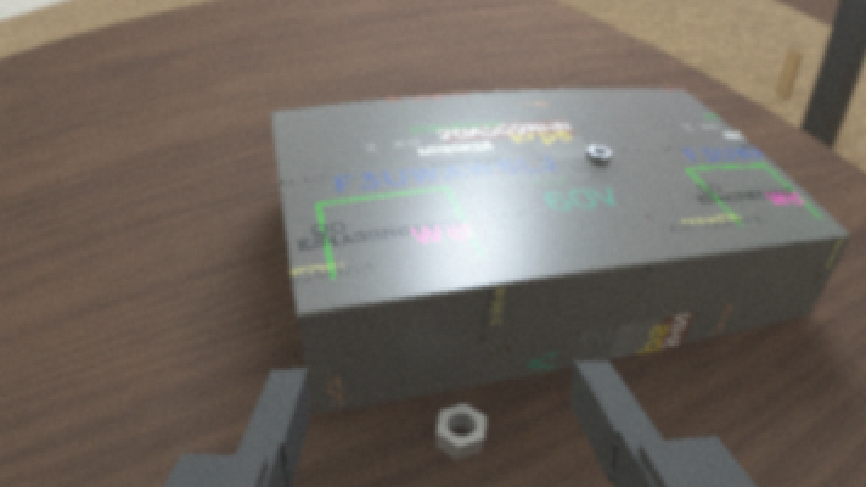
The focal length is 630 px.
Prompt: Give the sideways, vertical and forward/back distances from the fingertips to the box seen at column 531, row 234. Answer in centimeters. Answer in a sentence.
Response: The arm brings its fingertips to the box seen at column 531, row 234 by translating the gripper 3.6 cm to the right, 3.2 cm up and 5.6 cm forward.

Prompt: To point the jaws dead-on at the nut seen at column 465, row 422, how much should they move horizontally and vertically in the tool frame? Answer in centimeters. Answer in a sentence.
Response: Before approaching the nut seen at column 465, row 422, the arm must first move 1.1 cm to the right and 3.0 cm down.

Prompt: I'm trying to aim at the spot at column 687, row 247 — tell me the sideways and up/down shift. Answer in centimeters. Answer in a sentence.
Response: The end effector points straight at the spot at column 687, row 247 after shifting 9.6 cm to the right and 2.9 cm up.

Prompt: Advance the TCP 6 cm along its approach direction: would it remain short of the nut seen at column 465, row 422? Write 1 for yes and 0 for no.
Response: 0

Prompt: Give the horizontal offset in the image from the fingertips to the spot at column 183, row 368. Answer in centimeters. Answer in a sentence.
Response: The left-right offset of the spot at column 183, row 368 with respect to the end effector is 10.0 cm to the left.

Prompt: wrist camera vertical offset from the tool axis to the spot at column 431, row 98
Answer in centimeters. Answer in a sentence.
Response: In the wrist view, the vertical jog that puts the tool tip in line with the spot at column 431, row 98 is 7.9 cm up.

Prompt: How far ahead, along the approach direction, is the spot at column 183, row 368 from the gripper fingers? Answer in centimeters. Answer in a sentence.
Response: The spot at column 183, row 368 lies ahead of the gripper tips, along the gripper axis, by 5.8 cm.

